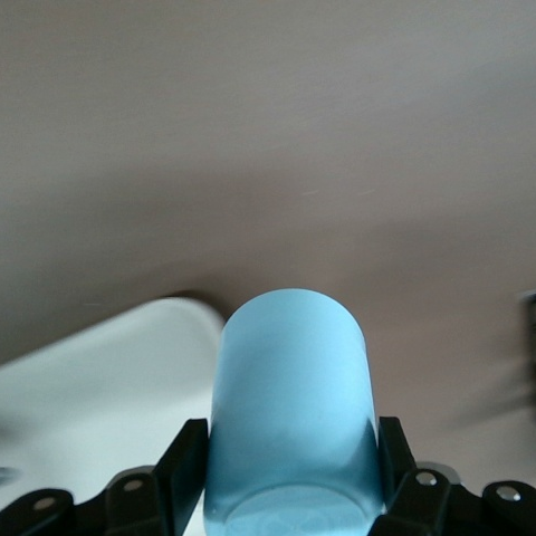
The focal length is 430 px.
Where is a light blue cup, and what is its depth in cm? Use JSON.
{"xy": [293, 466], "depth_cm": 12.0}
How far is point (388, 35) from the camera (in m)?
0.278
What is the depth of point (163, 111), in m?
0.269
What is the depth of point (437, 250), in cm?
32.7
